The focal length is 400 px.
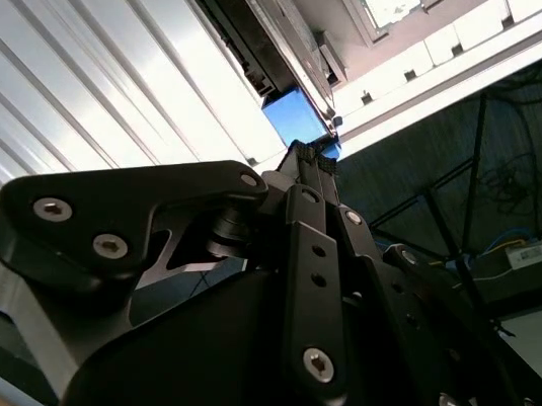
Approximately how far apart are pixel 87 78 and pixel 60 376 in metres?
0.34

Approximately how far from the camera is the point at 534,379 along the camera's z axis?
0.286ft

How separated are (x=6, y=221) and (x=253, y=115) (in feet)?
0.98

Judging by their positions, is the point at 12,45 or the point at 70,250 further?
the point at 12,45

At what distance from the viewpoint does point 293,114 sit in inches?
7.36

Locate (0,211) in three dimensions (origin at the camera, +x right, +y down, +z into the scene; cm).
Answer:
(-4.7, 0.1, 7.1)

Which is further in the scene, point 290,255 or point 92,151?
point 92,151

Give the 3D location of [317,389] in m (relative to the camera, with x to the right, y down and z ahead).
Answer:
(0.007, 0.029, 0.061)

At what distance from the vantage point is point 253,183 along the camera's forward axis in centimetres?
11.4

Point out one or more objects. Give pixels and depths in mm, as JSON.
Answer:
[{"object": "disk", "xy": [250, 36], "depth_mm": 173}]

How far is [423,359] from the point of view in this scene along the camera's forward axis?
0.243ft

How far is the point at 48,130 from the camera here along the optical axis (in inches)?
14.86

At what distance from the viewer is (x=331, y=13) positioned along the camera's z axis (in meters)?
0.30

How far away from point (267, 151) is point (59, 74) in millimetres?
192

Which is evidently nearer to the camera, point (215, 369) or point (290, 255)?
point (215, 369)

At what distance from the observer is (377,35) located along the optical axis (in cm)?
29.7

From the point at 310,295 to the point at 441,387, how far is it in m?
0.03

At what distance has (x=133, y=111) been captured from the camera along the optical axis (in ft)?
1.19
